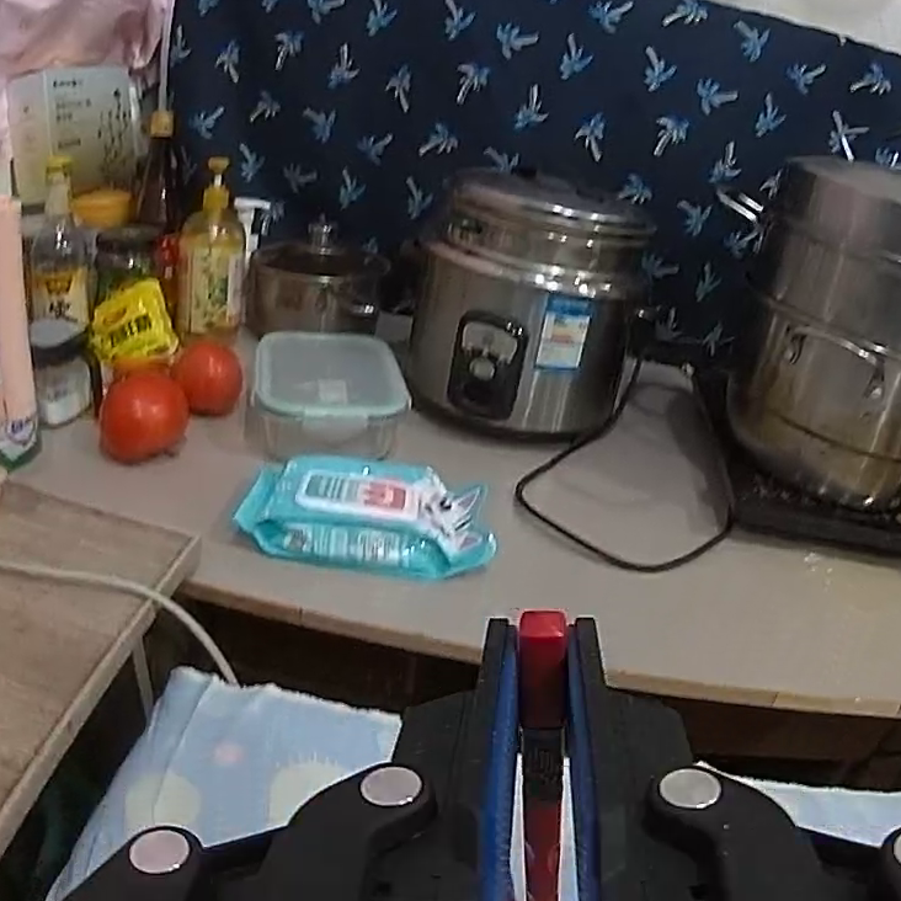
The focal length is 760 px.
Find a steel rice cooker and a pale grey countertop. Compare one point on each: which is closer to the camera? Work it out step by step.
Steel rice cooker: pixel (528, 321), depth ≈ 72.9 cm
Pale grey countertop: pixel (787, 617), depth ≈ 61.8 cm
Depths: 61.8 < 72.9
Closer: pale grey countertop
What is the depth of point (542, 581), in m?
0.601
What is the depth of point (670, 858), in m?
0.071
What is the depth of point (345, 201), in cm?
100.8
